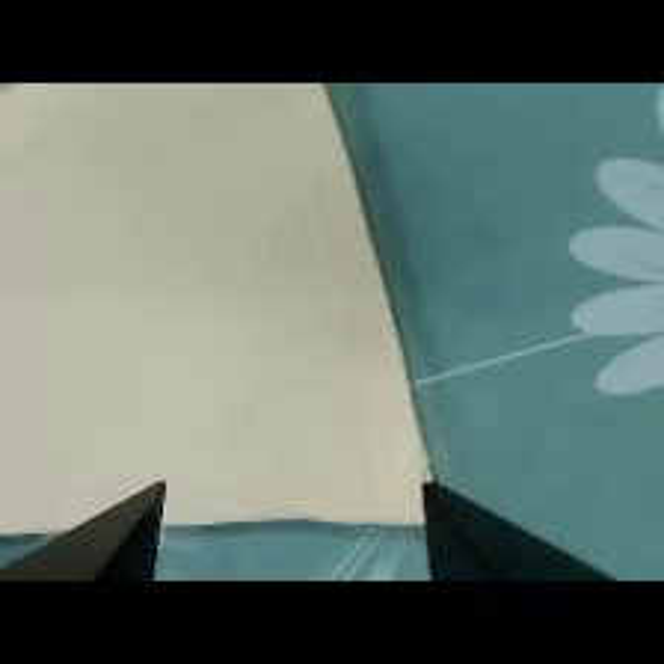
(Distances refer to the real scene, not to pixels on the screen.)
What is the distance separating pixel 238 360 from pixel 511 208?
121mm

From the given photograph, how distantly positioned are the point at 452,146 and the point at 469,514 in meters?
0.12

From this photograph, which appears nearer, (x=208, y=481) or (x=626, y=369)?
(x=626, y=369)

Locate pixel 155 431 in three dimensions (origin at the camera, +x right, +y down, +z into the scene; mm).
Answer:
(-60, 28, 309)

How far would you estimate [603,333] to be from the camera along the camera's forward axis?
0.21m

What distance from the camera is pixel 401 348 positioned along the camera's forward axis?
0.24 meters

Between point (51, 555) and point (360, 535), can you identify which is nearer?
point (51, 555)

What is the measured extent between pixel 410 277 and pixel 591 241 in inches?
2.27

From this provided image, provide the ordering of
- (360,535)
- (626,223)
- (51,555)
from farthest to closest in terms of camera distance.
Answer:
(360,535) → (626,223) → (51,555)

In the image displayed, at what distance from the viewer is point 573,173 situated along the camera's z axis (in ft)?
0.66

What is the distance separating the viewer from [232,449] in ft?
0.96

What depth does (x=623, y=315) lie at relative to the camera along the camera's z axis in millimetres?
205

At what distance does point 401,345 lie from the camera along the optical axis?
9.59 inches

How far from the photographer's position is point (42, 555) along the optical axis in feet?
0.46

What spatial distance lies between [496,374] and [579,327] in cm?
3.1

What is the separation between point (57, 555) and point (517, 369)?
0.15m

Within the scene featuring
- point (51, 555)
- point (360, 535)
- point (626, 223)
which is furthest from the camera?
point (360, 535)

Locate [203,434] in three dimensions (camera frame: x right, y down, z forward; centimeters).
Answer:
(-3.7, 2.9, 29.7)

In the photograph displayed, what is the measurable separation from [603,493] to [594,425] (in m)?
0.02

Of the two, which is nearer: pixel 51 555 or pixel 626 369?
pixel 51 555

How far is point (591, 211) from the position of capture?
0.664 ft

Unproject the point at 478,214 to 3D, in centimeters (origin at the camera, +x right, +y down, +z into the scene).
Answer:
(6.1, -4.9, 21.8)

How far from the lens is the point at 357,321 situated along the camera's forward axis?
0.25 m
